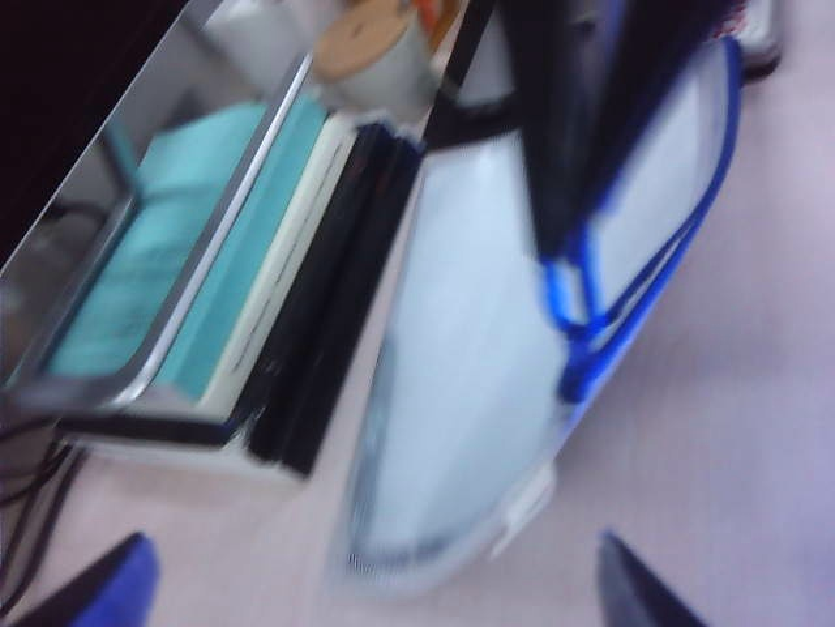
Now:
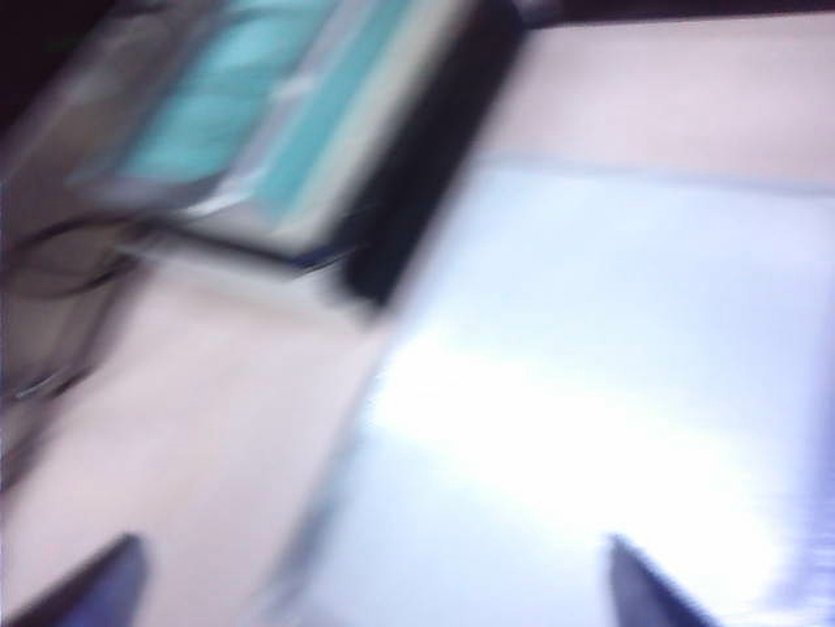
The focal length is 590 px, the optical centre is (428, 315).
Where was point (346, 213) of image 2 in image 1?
[267, 369]
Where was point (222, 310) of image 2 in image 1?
[168, 483]
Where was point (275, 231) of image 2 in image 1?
[198, 402]
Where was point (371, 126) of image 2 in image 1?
[281, 281]
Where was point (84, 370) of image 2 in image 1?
[40, 570]
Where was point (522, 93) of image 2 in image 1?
[420, 222]
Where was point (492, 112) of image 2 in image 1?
[396, 244]
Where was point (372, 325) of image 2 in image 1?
[311, 472]
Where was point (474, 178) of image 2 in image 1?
[388, 308]
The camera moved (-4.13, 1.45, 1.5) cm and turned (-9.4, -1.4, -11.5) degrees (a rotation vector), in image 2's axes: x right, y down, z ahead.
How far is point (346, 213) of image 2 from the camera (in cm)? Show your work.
Same point in image 1: (267, 369)
Lens distortion: small
With the camera's turn undone = (267, 369) rotated by (9.4, 1.4, 11.5) degrees = (284, 241)
Shift in x = 284 - 346 = -62 px
Pixels from centre = 284 - 428 = -144 px
Depth = (focal length * move right - pixels from centre * move ahead) / shift = (590 * (-4.13) - (-144) * 1.5) / (-62) = (-2436.7 - (-216)) / (-62) = -2220.7 / (-62) = 35.8 cm
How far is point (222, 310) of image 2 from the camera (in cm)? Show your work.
Same point in image 1: (168, 483)
Lens distortion: small
With the camera's turn undone = (168, 483) rotated by (9.4, 1.4, 11.5) degrees = (174, 330)
Shift in x = 174 - 222 = -48 px
Pixels from centre = 174 - 428 = -254 px
Depth = (focal length * move right - pixels from centre * move ahead) / shift = (590 * (-4.13) - (-254) * 1.5) / (-48) = (-2436.7 - (-381)) / (-48) = -2055.7 / (-48) = 42.8 cm
